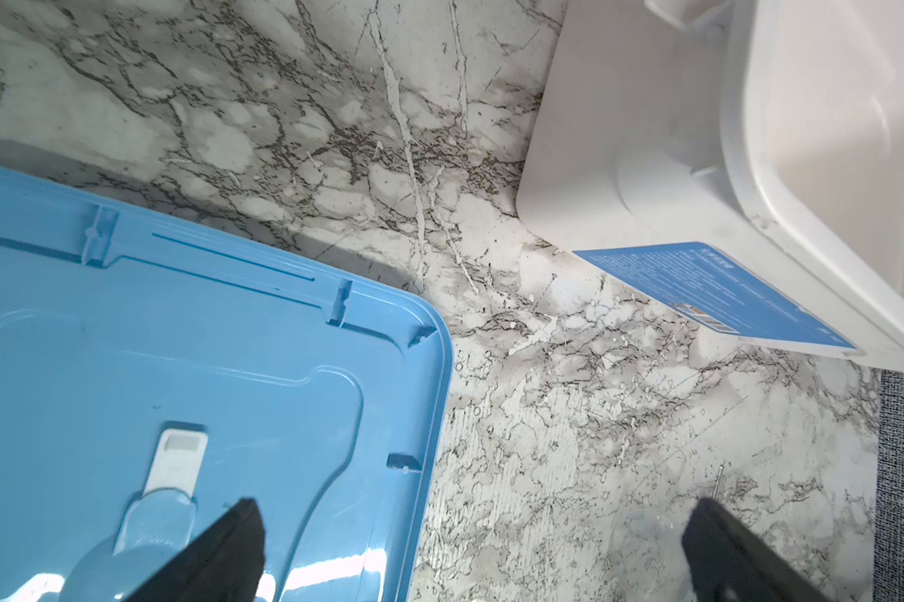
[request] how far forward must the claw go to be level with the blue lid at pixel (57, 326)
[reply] 9.1 cm.
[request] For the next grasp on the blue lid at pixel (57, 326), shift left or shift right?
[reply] Left.
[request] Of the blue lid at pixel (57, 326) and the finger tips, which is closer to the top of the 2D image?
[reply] The blue lid at pixel (57, 326).
